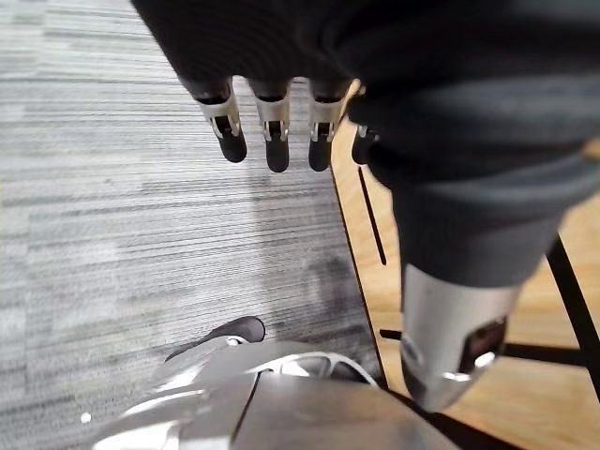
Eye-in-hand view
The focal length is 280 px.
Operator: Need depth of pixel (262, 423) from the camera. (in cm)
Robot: It's about 11.2 cm away.
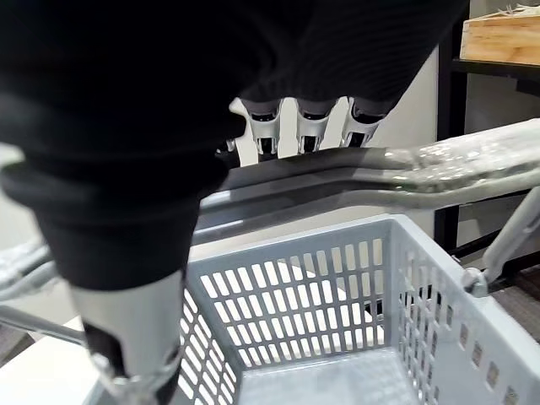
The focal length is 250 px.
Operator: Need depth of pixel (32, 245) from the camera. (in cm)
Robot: It's about 9.2 cm away.
